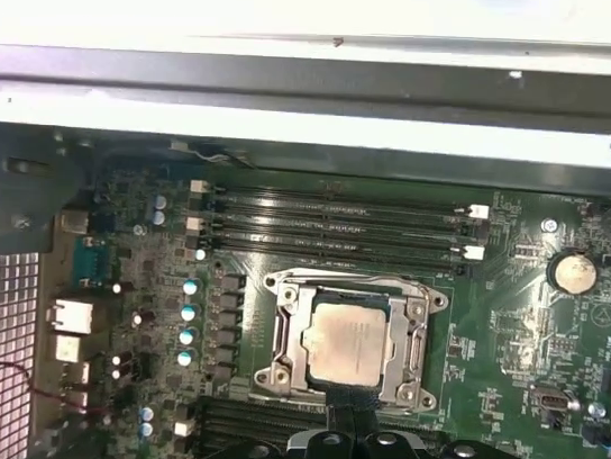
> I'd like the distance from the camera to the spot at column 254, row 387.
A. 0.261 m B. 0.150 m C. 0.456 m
A.
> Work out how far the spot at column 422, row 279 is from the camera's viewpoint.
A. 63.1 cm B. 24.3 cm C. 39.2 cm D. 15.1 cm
B.
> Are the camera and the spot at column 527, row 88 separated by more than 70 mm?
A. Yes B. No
A.
